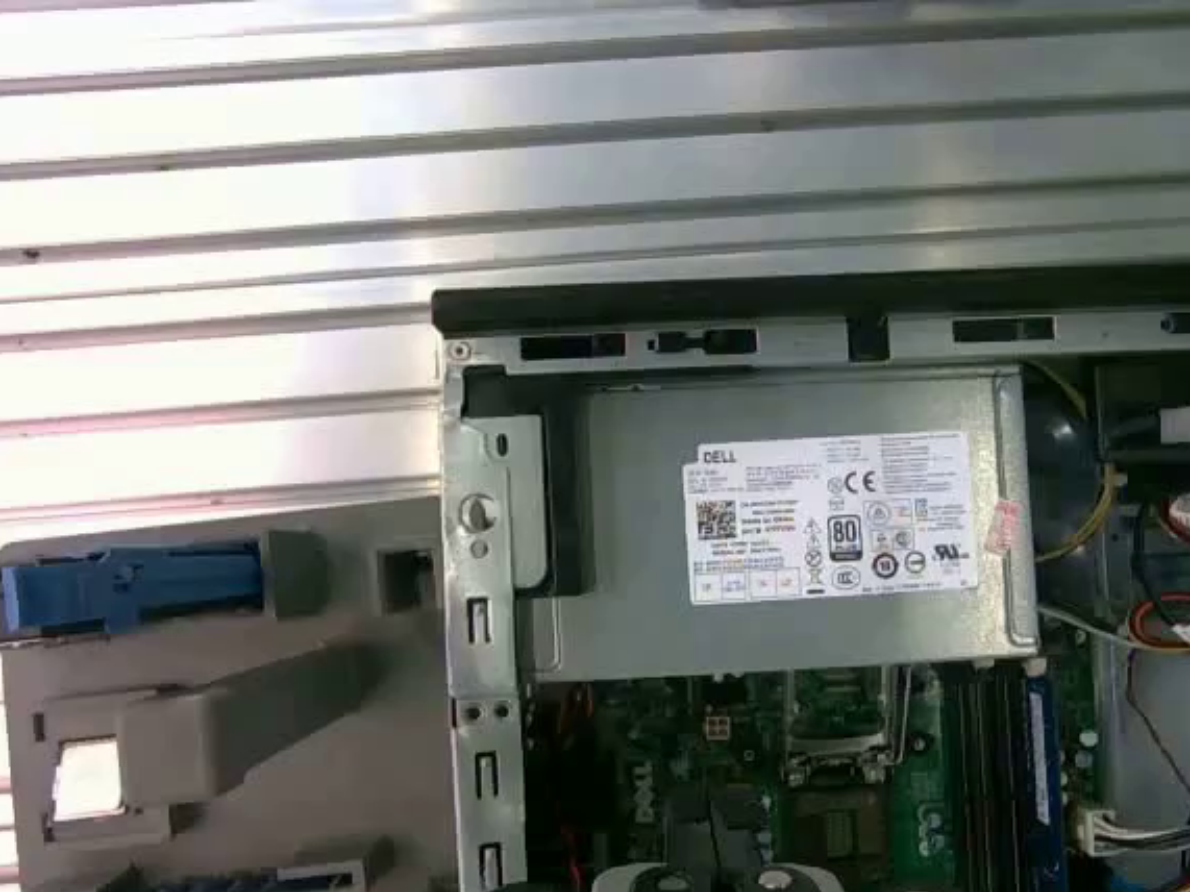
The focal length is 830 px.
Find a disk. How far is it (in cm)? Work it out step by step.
Location: (130, 586)
Opposite edges: (130, 550), (135, 629)
Size in pixels = √((135 - 130)² + (629 - 550)²) = 79 px
Real size ≈ 2.4 cm
Distance = focal length × real size / size in pixels = 830 × 2.4 / 79 = 25.2 cm
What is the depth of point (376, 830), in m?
0.364
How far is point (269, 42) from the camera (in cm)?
38.5
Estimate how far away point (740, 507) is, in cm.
22.0
